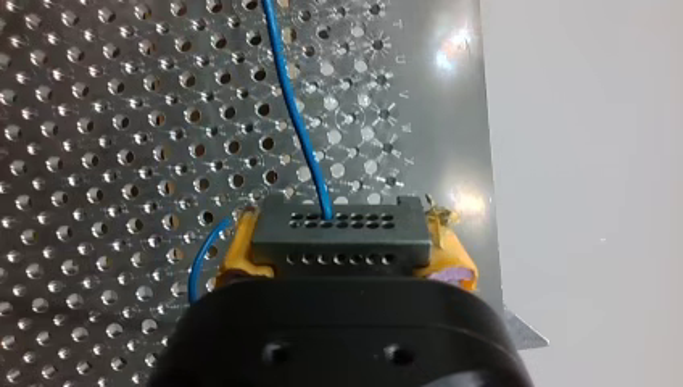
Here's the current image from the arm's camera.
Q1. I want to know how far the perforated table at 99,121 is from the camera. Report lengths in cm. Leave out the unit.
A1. 27.6

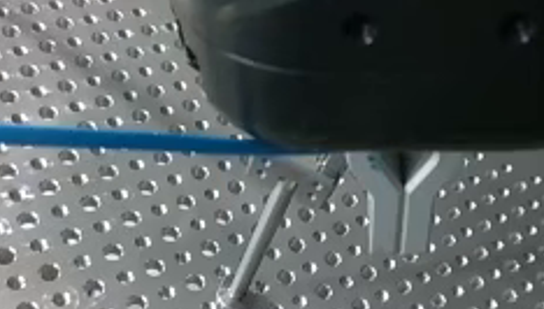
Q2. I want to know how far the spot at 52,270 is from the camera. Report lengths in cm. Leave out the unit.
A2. 32.7

